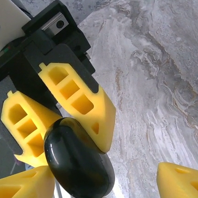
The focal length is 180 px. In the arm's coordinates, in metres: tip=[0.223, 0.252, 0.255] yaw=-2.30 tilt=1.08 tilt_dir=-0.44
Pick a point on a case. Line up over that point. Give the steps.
Case: pixel (77, 161)
Spot straight below the gripper: (105, 172)
Gap right in the image ≈ -0.006 m
Gap up in the image ≈ 0.002 m
Image right, in the arm's axes = (cos(yaw), sin(yaw)) = (cos(-2.30), sin(-2.30)) = (-0.666, -0.746)
Image up, in the arm's axes = (-sin(yaw), cos(yaw)) = (0.746, -0.666)
Move = gap right × image right + gap up × image up = -0.006 × (-0.666, -0.746) + 0.002 × (0.746, -0.666) = (0.005, 0.003) m
Target = tip + move = (0.223, 0.252) + (0.005, 0.003) = (0.228, 0.255) m
Length of the move = √(0.005² + 0.003²) = 0.006 m
Lined up before moving (within 0.02 m)? 0.006 < 0.02, so yes
